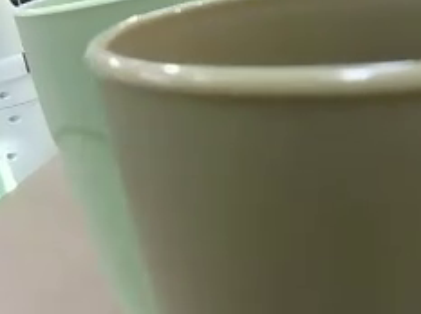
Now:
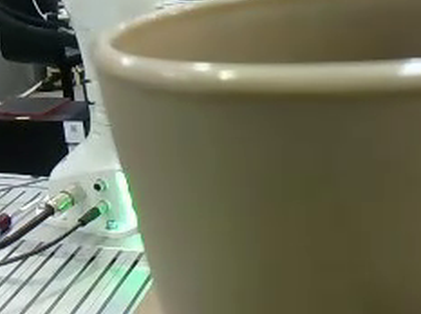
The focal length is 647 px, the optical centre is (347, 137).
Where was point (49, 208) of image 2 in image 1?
out of view
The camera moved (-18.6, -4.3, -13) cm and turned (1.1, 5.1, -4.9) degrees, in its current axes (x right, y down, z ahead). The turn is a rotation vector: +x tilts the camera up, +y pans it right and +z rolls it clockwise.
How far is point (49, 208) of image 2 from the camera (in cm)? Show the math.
Match in image 1: out of view, so can't triangulate
Estimated depth ≈ 75.5 cm
